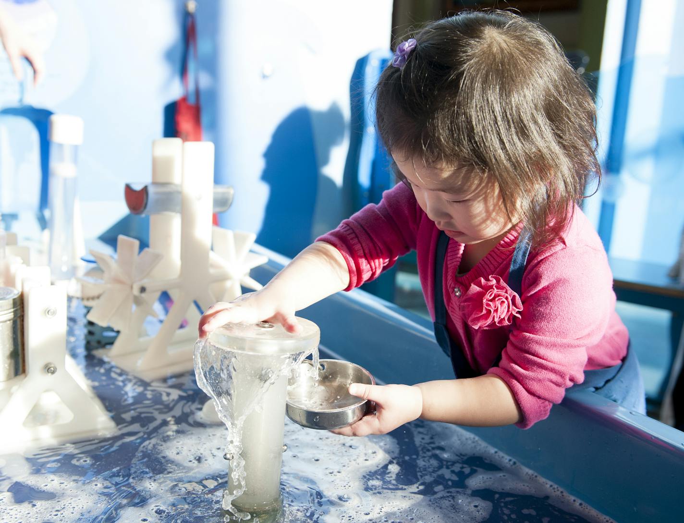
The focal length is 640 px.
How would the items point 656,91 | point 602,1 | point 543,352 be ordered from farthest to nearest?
point 602,1
point 656,91
point 543,352

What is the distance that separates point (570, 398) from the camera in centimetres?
77

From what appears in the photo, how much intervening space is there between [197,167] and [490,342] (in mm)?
531

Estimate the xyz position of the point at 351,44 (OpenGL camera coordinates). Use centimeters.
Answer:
(3, 57, -169)

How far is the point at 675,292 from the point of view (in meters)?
1.91

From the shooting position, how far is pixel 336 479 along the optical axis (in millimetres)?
790

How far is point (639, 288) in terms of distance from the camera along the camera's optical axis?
6.40ft

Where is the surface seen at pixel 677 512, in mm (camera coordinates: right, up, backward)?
(346, -258, -663)

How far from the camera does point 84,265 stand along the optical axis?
1368 mm

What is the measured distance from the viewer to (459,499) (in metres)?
0.76

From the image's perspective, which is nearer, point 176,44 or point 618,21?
point 176,44

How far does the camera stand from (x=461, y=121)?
67 centimetres

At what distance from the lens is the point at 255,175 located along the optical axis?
5.28 ft

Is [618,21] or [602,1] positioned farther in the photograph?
[602,1]

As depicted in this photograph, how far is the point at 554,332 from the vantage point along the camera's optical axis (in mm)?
741

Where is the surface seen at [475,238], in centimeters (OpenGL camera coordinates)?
(16, 3, -76)

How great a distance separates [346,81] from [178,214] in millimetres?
748

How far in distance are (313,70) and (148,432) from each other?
109 cm

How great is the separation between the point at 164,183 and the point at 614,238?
183cm

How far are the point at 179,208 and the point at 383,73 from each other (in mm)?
491

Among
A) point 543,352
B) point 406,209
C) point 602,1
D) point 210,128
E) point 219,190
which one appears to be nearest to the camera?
point 543,352

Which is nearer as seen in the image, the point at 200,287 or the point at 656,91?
the point at 200,287

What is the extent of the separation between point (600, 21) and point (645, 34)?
0.64 metres
